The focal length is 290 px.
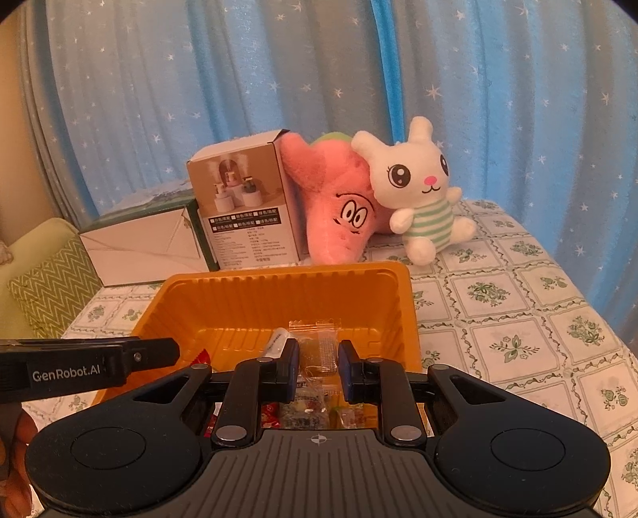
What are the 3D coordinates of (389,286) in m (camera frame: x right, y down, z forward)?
(0.067, 0.010, 0.273)

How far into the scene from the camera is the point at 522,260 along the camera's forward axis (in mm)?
353

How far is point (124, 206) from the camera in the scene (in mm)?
496

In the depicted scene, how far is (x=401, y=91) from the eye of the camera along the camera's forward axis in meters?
0.459

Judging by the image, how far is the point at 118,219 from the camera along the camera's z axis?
0.417m

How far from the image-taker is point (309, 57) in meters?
0.494

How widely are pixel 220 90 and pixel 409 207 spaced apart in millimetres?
599

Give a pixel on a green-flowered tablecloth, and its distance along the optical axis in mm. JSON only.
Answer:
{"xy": [498, 330], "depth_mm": 273}

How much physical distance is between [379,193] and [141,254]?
0.391 metres

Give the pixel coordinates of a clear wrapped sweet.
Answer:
(319,347)

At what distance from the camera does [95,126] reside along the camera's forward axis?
2.568ft

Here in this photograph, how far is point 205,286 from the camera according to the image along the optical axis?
1.050ft

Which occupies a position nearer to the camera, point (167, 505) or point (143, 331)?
point (167, 505)

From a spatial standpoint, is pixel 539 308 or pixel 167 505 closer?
pixel 167 505

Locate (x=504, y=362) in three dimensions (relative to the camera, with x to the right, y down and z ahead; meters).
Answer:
(0.180, 0.084, 0.240)

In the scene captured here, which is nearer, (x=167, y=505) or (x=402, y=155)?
(x=167, y=505)

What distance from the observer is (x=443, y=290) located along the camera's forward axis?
339mm

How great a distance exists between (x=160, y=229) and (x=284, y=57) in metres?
0.444

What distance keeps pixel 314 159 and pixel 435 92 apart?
285 millimetres
